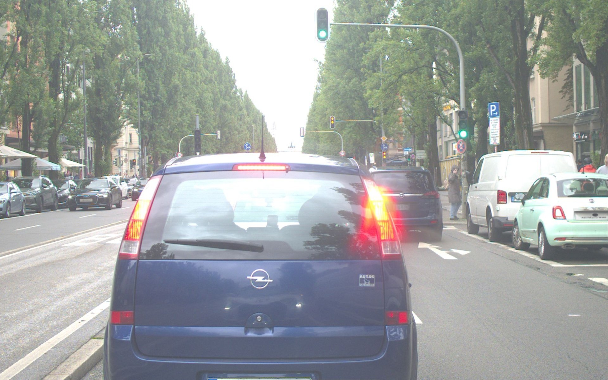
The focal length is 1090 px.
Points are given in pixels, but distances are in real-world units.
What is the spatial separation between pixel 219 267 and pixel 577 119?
6914 cm

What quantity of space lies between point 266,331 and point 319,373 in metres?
0.33

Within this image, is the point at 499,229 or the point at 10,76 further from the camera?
the point at 10,76

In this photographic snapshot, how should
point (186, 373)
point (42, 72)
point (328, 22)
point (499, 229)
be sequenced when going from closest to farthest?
point (186, 373)
point (499, 229)
point (328, 22)
point (42, 72)

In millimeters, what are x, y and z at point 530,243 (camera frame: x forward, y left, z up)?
(20724, -4368, -1090)

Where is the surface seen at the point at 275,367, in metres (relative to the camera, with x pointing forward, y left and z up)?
(5.31, 0.13, -0.88)

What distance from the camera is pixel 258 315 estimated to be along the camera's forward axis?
5.32 m

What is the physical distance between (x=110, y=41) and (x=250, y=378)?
237 feet

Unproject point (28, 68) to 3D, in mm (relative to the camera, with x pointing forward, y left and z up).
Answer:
(67368, 16973, 7229)

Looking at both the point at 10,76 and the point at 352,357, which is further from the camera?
the point at 10,76

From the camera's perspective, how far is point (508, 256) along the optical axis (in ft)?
63.5

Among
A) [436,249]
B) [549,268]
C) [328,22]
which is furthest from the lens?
[328,22]

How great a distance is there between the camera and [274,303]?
17.5 ft

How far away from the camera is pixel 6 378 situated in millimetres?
7546

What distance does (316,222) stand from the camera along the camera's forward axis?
607 centimetres

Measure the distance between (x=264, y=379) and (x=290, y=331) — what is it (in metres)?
0.27

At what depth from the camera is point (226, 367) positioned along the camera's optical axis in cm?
533

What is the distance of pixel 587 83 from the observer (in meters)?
63.2

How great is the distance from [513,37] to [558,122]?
2848 centimetres

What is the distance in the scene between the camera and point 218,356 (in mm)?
5277

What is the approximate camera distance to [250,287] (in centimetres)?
536

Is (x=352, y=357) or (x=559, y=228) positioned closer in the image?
(x=352, y=357)

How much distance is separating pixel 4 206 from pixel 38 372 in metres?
35.2
